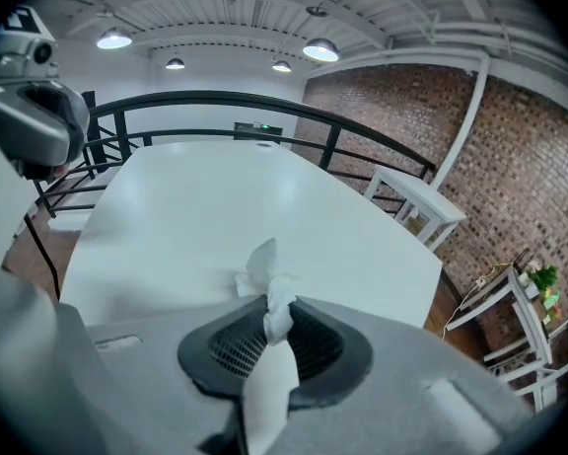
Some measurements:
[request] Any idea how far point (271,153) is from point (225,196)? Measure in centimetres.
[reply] 34
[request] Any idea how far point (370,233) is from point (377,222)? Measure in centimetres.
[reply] 6
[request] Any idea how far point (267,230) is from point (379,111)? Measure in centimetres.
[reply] 302
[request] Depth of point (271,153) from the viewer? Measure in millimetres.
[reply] 507
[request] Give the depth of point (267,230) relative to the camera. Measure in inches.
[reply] 8
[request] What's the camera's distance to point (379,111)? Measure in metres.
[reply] 1.86
